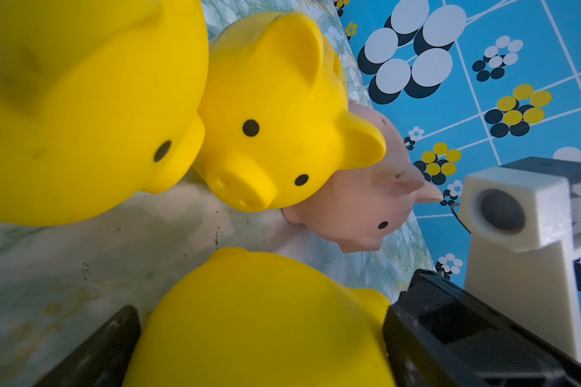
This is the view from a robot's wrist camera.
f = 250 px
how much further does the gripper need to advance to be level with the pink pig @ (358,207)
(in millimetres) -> 91 mm.
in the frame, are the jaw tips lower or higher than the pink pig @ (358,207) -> Lower.
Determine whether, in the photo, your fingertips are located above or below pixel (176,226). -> Below.
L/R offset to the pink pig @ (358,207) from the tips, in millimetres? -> 75 mm right.
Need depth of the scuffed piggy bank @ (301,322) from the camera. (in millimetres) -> 76 mm.
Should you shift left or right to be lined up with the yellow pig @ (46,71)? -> Left.
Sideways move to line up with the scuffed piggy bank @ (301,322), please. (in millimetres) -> 14 mm right.
